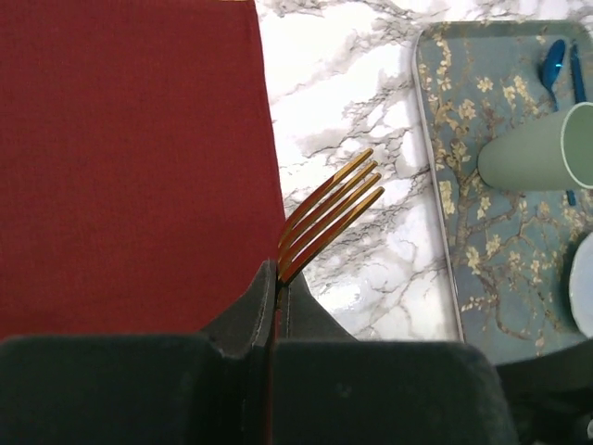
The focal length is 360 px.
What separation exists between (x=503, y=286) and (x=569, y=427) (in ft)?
0.99

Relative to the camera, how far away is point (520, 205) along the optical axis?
1.455 ft

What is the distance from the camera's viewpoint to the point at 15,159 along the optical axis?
261 millimetres

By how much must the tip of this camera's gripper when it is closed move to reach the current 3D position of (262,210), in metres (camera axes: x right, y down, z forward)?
(-0.026, -0.033, 0.180)

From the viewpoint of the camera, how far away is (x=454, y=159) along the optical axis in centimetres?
40.7

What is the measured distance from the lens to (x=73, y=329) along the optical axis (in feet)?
0.89

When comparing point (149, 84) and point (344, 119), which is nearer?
point (149, 84)

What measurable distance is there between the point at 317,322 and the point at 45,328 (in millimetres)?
268

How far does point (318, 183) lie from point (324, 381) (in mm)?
325

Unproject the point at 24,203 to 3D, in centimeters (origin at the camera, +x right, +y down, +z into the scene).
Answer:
(-20.1, -1.7, 26.2)

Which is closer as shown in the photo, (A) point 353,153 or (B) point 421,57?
(A) point 353,153

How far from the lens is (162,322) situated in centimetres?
29.7

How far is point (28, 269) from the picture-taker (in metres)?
0.26

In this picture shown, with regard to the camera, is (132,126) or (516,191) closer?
(132,126)

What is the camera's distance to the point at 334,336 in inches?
3.07

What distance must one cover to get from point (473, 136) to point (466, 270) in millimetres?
154

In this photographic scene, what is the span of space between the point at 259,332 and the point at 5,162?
279 mm

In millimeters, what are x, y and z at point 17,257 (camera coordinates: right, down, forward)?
(-204, 22, 260)

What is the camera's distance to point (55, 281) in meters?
0.27

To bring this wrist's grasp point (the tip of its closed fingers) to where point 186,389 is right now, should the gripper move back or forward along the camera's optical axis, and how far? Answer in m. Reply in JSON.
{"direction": "back", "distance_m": 0.115}

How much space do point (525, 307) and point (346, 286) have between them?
0.833ft

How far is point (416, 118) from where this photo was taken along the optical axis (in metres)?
0.40

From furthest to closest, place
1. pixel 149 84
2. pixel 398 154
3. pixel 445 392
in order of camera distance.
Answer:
pixel 398 154 → pixel 149 84 → pixel 445 392

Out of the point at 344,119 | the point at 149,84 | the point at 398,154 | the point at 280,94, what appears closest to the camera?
the point at 149,84

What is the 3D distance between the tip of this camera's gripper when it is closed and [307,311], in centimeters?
5.6

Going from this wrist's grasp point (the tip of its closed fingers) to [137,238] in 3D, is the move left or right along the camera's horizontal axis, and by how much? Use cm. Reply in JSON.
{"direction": "left", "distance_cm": 12.3}

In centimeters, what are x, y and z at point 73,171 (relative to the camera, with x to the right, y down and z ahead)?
(-17.2, -4.3, 27.4)
